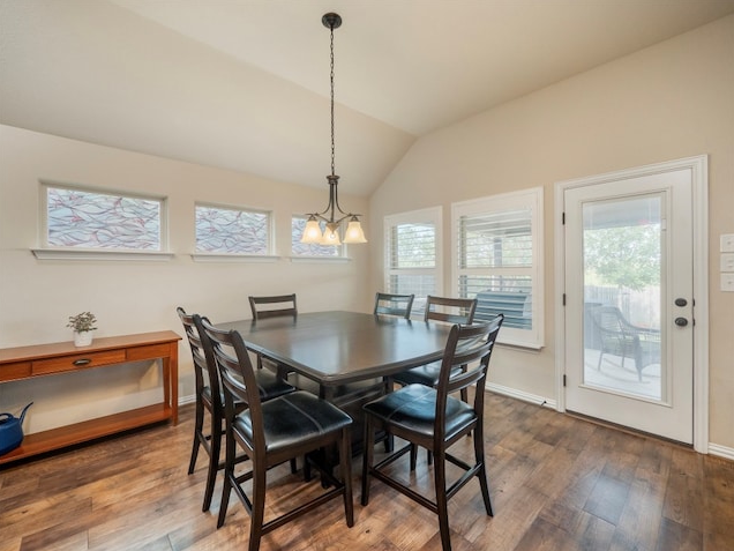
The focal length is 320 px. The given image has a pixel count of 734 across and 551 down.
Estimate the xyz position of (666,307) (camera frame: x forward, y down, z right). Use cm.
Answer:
(231, 23, 214)

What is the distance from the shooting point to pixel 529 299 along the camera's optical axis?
3019mm

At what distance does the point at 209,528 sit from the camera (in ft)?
5.16

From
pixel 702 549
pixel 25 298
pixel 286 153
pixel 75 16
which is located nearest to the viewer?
pixel 702 549

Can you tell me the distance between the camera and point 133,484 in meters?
1.90

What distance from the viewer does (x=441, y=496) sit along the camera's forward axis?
1.40 meters

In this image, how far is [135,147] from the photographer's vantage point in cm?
274

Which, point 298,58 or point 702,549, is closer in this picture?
point 702,549

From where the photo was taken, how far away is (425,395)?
1792 millimetres

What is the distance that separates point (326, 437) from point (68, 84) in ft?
9.44

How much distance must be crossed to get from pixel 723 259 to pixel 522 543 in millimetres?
2197

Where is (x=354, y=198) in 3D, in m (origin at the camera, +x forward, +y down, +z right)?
(4.45, -1.07, -0.17)

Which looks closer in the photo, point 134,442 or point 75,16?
point 75,16

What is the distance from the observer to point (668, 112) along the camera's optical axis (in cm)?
229

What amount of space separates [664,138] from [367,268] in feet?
10.7

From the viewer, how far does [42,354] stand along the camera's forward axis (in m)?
2.11

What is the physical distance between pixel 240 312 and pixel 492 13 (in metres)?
3.26

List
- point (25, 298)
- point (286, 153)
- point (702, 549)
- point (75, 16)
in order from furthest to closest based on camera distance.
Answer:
point (286, 153) > point (25, 298) > point (75, 16) > point (702, 549)

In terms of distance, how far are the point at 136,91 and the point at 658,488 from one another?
430 cm

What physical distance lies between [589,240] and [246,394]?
2784mm

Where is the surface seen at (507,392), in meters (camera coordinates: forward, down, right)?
(3.17, 1.14, 1.38)

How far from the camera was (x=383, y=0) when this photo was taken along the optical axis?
6.43 ft
